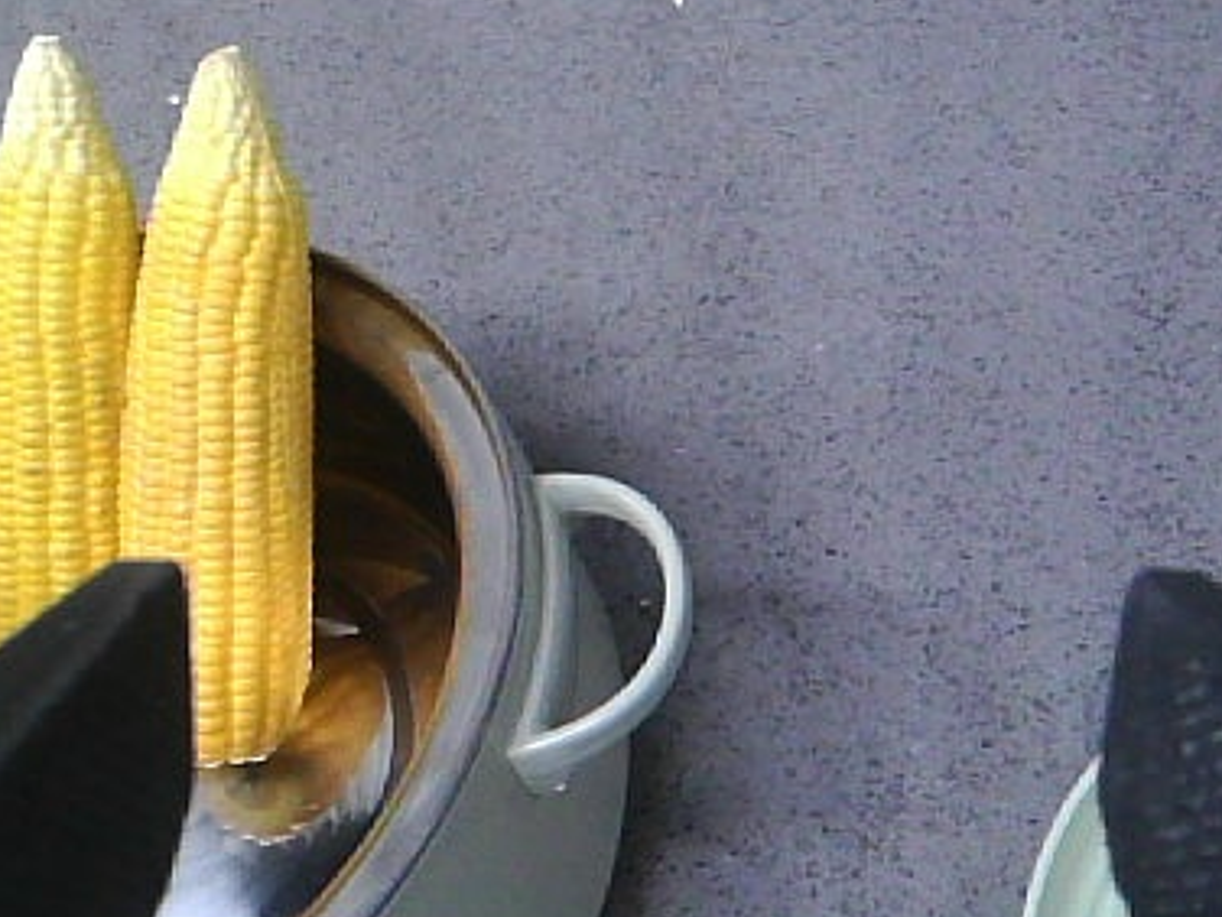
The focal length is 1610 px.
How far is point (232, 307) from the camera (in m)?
0.394
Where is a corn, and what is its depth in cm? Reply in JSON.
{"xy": [216, 469], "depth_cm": 39.6}
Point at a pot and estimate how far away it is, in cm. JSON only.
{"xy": [381, 902], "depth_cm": 32.1}
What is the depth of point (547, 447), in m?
0.549
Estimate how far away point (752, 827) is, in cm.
45.3
